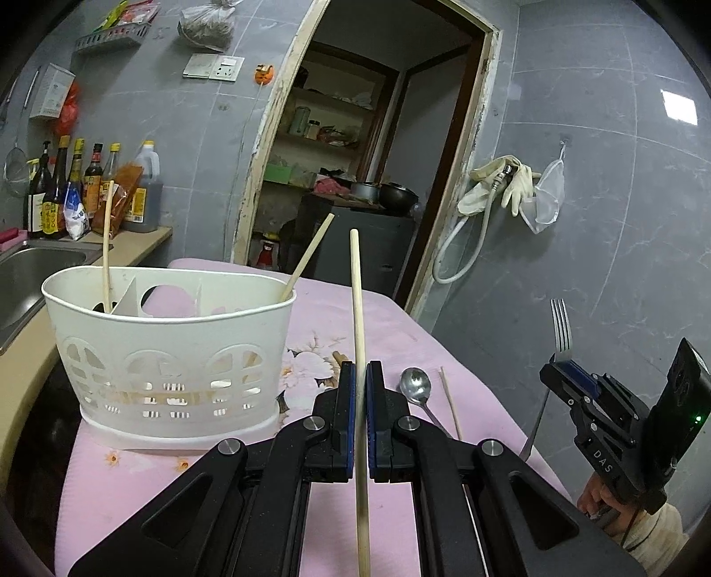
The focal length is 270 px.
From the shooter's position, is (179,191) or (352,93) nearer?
(179,191)

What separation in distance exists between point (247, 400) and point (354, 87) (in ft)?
7.787

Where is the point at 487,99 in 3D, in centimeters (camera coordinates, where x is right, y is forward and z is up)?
(53.0, 79.2, 81.6)

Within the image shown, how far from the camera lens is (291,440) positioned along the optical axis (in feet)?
0.225

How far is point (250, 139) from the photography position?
25.37 inches

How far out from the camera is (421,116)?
4.674 feet

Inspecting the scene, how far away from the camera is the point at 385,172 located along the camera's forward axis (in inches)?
71.88

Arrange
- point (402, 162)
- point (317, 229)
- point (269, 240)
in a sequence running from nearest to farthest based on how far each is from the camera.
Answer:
point (317, 229) → point (402, 162) → point (269, 240)

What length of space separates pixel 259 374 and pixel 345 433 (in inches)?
4.62

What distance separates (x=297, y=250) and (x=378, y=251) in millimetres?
500

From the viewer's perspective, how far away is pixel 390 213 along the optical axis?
1.372 meters

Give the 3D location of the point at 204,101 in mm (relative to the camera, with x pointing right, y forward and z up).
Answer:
(-433, 528, 562)

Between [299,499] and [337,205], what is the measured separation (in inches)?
48.45

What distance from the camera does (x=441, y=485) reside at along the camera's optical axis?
0.172 ft

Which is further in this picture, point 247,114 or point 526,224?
point 526,224

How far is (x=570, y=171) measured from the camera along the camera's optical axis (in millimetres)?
600

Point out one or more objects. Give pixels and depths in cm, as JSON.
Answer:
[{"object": "white caddy", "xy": [173, 355], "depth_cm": 12.9}]

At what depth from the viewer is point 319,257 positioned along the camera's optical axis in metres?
1.267
